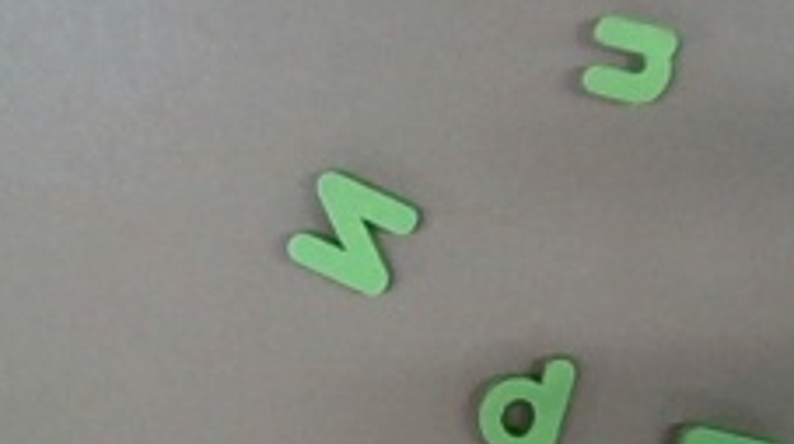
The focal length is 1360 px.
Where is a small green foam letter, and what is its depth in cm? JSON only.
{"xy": [358, 208], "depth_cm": 40.4}
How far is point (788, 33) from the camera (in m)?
0.40
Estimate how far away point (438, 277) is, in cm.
41.3
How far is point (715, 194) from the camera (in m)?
0.41
